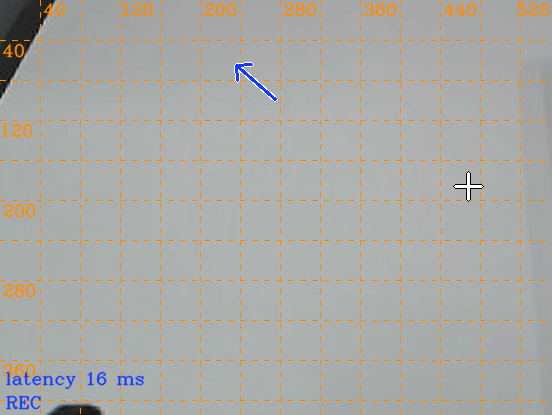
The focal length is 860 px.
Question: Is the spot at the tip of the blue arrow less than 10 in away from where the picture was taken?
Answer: No

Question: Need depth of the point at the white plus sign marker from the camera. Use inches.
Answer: About 21.1 in

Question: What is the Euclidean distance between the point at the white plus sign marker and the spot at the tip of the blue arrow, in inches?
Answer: About 7.8 in

